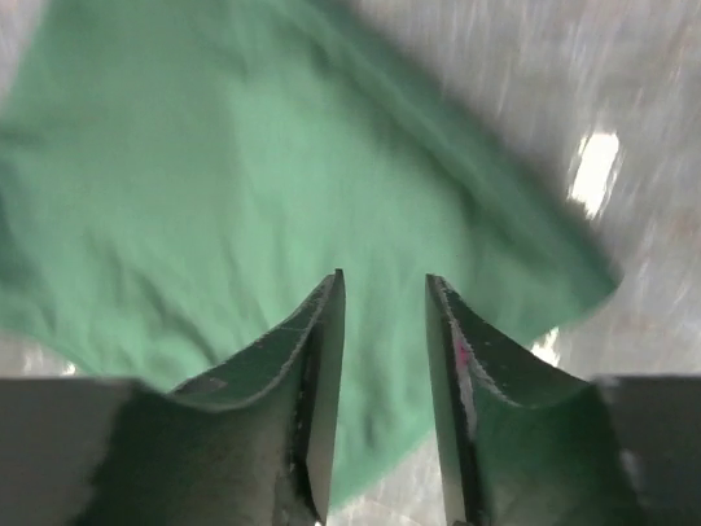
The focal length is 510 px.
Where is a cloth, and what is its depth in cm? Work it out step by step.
Position in the image: (207, 143)
Endpoints: (20, 70), (533, 338)
Apparent span = sqrt((533 - 20)**2 + (338 - 70)**2) = 579 px
Actual span ~ 26.6 cm
Depth = focal length * actual span / apparent span = 510 * 26.6 / 579 = 23.4 cm
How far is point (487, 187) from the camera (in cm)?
19.4
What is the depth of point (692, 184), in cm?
17.4
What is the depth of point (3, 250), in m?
0.280
